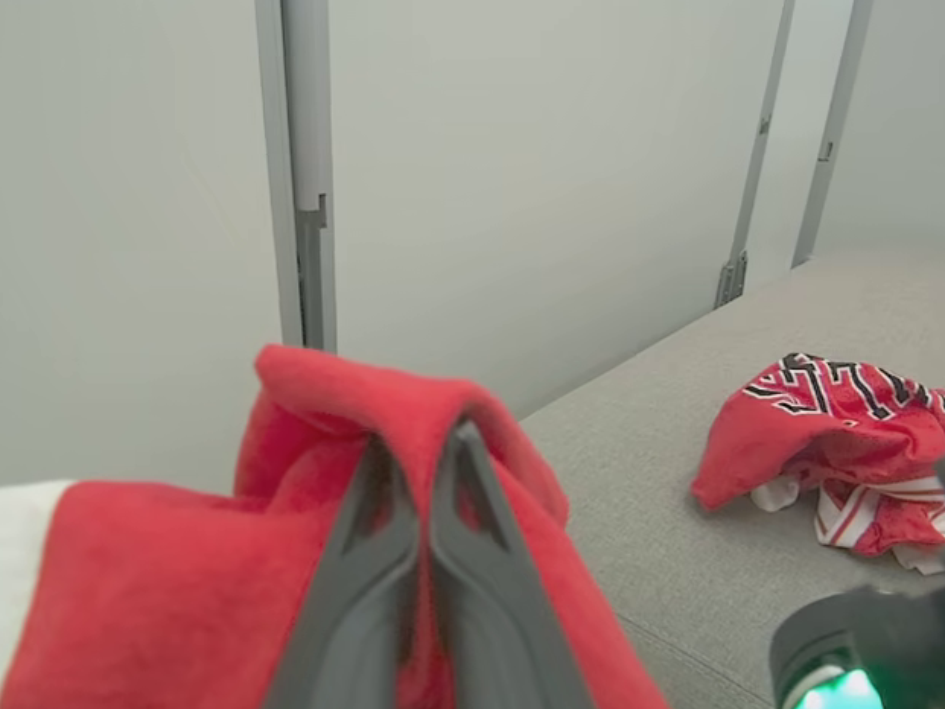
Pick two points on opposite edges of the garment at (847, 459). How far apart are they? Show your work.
Real size ≈ 12.3 cm
Edges: (822, 541), (876, 365)
Size in the image = √((876 − 822)² + (541 − 365)²) = 184 px
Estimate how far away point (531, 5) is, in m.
0.83
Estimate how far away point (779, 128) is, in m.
1.40
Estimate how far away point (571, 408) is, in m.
0.66
